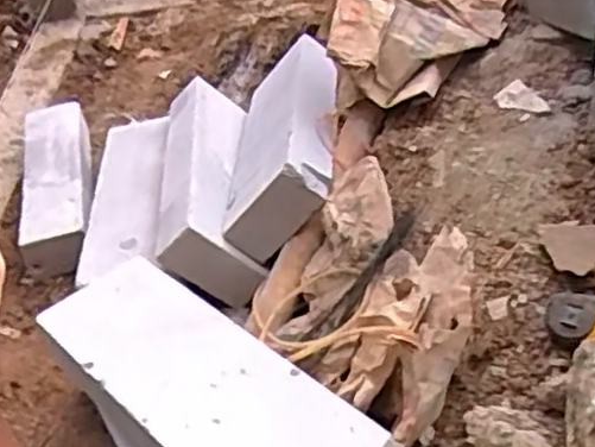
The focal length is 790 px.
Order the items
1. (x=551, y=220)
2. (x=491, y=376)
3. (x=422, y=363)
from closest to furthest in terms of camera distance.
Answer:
1. (x=422, y=363)
2. (x=491, y=376)
3. (x=551, y=220)

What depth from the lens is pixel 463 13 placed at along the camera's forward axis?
170.5 cm

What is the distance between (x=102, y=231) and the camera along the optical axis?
170.4 cm

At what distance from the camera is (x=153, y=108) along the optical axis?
2433 millimetres

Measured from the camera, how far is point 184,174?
1603mm

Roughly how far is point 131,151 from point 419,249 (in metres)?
0.92

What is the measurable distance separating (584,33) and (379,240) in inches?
22.59

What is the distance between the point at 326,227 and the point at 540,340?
1.459 feet

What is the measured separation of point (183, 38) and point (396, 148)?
1.59 meters

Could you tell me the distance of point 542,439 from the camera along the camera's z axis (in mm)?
1079

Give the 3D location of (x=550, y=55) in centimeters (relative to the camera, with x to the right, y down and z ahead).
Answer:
(50.3, -33.4, 157.0)

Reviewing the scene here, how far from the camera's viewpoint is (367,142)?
156.6 cm

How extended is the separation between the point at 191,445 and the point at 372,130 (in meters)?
0.81

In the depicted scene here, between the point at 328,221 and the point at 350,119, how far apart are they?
29.4 centimetres

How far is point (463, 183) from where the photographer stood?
142.3cm

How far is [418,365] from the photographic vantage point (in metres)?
1.04

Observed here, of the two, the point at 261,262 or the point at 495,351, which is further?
the point at 261,262

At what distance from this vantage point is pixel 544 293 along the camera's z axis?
123.4cm

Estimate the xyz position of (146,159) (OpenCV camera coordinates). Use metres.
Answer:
(-0.364, -0.153, 1.909)

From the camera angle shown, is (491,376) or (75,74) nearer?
(491,376)

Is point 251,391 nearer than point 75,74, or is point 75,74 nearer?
point 251,391

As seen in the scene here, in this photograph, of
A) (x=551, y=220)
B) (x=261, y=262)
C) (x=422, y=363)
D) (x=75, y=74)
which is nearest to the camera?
(x=422, y=363)

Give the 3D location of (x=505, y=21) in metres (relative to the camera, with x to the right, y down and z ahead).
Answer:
(0.454, -0.440, 1.724)
